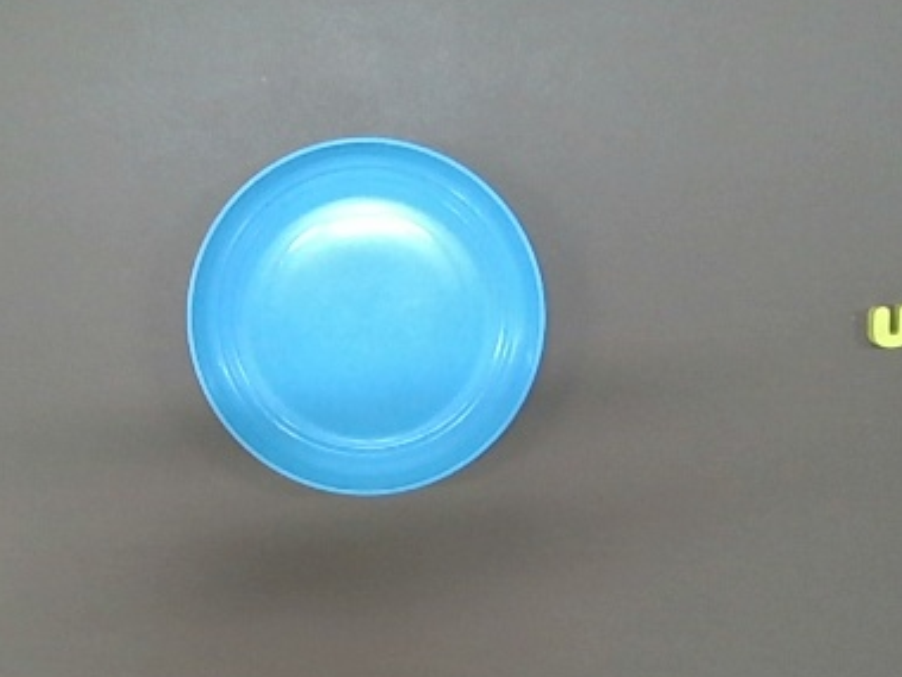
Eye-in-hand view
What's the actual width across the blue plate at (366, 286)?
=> Roughly 0.196 m.
